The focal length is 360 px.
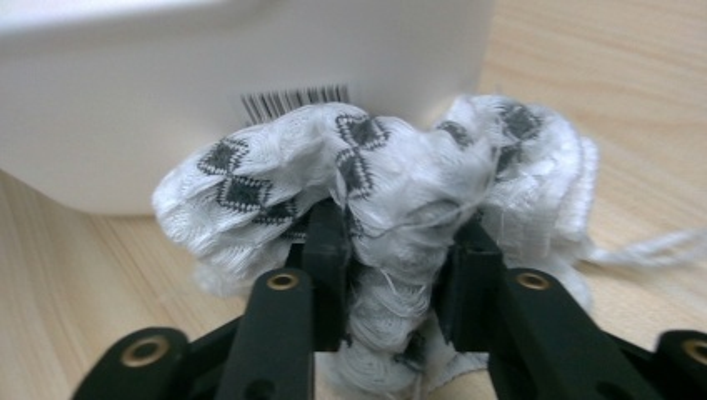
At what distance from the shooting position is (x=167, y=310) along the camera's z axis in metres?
0.125

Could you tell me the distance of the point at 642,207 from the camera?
0.397ft

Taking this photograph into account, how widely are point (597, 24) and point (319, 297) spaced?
194 millimetres

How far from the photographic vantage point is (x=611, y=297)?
107 mm

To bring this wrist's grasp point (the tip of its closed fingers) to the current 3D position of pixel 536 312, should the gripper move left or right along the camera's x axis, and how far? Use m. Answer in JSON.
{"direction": "right", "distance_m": 0.021}

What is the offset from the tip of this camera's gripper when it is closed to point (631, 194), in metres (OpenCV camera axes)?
(0.087, -0.008, 0.012)

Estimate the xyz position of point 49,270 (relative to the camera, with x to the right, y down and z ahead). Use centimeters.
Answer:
(-12.0, 2.8, 14.2)

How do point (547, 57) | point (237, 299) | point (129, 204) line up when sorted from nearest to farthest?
point (237, 299) → point (129, 204) → point (547, 57)

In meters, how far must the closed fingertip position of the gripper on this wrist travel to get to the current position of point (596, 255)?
0.068

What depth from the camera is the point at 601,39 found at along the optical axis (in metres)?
0.169

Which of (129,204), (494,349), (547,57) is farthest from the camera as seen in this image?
(547,57)

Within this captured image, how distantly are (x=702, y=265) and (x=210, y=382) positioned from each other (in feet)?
0.453

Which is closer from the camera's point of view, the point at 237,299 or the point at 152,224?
the point at 237,299

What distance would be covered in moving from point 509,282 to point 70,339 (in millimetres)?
143

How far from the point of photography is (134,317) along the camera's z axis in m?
0.126

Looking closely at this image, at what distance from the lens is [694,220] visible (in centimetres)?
11.6

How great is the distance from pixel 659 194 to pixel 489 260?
0.095 metres

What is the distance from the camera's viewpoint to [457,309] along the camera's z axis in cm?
7.3

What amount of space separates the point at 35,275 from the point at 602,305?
0.201m

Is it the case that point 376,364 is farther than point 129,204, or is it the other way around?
point 129,204

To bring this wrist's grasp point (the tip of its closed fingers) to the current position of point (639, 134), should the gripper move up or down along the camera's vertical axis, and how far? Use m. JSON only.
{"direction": "up", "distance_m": 0.032}

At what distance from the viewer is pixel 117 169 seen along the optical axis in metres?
0.099

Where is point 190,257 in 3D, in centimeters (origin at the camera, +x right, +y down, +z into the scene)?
(-6.1, 2.2, 13.6)

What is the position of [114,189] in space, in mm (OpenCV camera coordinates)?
(-76, -3, 114)

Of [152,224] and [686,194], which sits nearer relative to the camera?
[686,194]

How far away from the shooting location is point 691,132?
0.134m

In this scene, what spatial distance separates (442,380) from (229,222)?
0.061m
